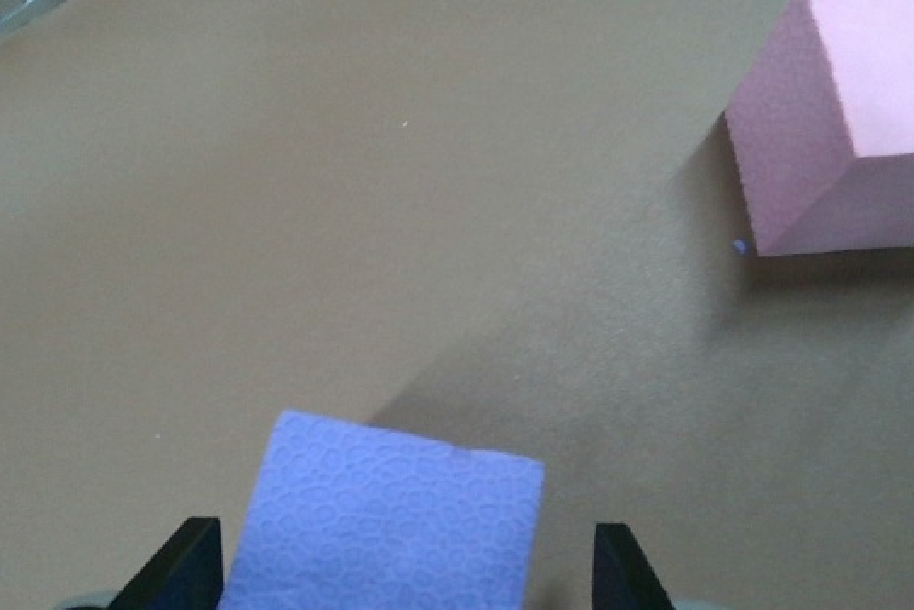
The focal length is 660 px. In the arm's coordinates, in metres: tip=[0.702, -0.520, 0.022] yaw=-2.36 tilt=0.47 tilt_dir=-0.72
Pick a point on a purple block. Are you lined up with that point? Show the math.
Purple block: pixel (373, 592)
Going straight down, the gripper lands at: (408, 558)
Offset right in the picture ≈ -0.003 m
Offset up in the picture ≈ -0.007 m
Picture right, in the arm's axes = (cos(yaw), sin(yaw)) = (cos(-2.36), sin(-2.36)) = (-0.710, -0.704)
Picture up, in the arm's axes = (-sin(yaw), cos(yaw)) = (0.704, -0.710)
Move = offset right × picture right + offset up × picture up = -0.003 × (-0.710, -0.704) + (-0.007) × (0.704, -0.710) = (-0.003, 0.007) m
Goal = tip + move = (0.702, -0.520) + (-0.003, 0.007) = (0.699, -0.513) m
Length of the move = √((-0.003)² + 0.007²) = 0.008 m
Lined up (within 0.02 m)? 0.008 < 0.02, so yes
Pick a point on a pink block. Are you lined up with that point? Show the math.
Pink block: pixel (858, 115)
Going straight down, the gripper lands at: (408, 558)
Offset right in the picture ≈ 0.117 m
Offset up in the picture ≈ 0.101 m
Picture right, in the arm's axes = (cos(yaw), sin(yaw)) = (cos(-2.36), sin(-2.36)) = (-0.710, -0.704)
Picture up, in the arm's axes = (-sin(yaw), cos(yaw)) = (0.704, -0.710)
Move = offset right × picture right + offset up × picture up = 0.117 × (-0.710, -0.704) + 0.101 × (0.704, -0.710) = (-0.012, -0.154) m
Goal = tip + move = (0.702, -0.520) + (-0.012, -0.154) = (0.690, -0.674) m
Length of the move = √((-0.012)² + (-0.154)²) = 0.154 m
Lined up (within 0.02 m)? 0.154 ≥ 0.02, so no
